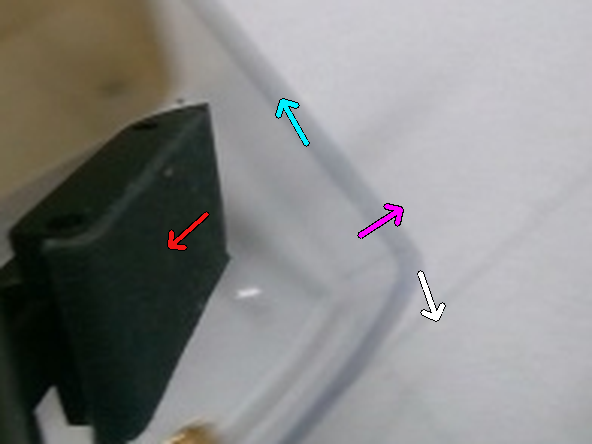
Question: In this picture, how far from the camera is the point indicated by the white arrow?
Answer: Roughly 19.1 centimetres.

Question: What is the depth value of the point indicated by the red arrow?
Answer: Roughly 9.3 centimetres.

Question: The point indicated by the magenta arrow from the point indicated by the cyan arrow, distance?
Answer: Roughly 5.4 centimetres.

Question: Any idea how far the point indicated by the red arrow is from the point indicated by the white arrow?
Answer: Roughly 11.6 centimetres.

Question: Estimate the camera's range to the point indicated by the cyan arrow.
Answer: Roughly 21.9 centimetres.

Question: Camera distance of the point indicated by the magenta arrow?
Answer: Roughly 20.4 centimetres.

